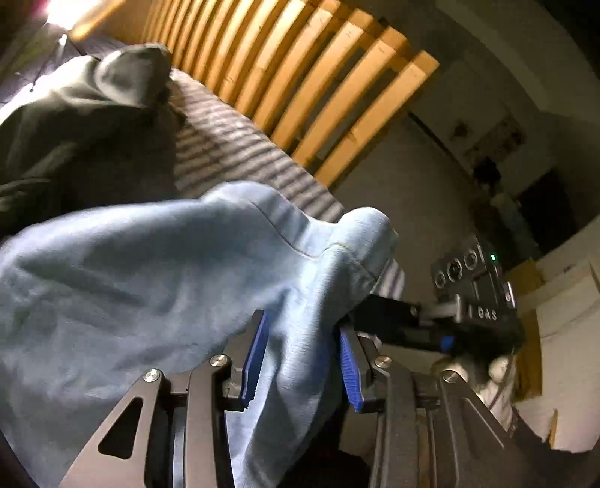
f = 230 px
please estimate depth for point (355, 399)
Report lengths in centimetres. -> ~6.9 centimetres
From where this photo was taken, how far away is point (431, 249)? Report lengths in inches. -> ~64.9 inches
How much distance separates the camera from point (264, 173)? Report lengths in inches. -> ~13.6 inches
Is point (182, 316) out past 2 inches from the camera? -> yes
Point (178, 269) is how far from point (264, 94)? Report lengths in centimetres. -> ~37.0 centimetres
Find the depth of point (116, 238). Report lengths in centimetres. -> ~9.9 centimetres
